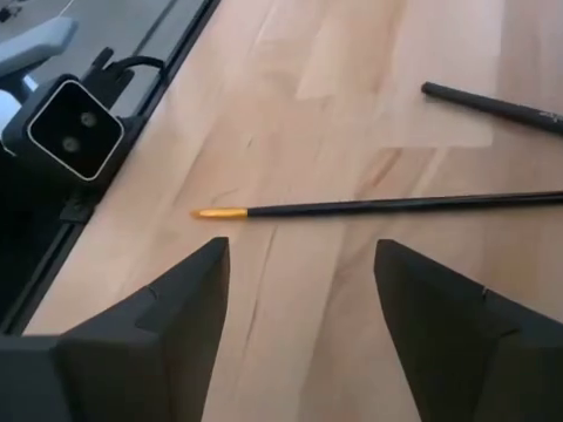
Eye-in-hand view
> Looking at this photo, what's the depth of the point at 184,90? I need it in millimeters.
246 mm
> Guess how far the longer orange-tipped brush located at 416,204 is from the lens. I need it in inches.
5.4 in
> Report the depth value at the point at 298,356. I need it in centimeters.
12.5 cm
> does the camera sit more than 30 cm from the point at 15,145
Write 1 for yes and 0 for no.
0
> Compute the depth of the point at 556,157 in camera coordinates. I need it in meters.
0.127 m
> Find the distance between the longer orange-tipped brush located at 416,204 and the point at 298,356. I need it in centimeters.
6.7 cm
